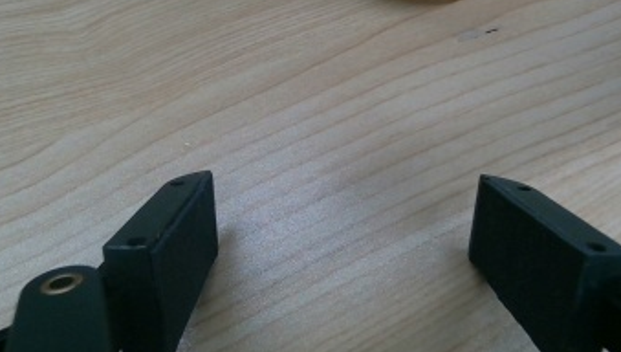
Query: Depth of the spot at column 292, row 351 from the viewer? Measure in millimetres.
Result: 94
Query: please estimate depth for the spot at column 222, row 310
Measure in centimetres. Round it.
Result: 10
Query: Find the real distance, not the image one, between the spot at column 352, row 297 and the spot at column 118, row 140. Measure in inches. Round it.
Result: 3
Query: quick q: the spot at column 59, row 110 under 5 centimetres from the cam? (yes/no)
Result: no
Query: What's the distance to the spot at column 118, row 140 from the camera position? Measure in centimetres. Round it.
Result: 12
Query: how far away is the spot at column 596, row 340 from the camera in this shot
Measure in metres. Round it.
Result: 0.06
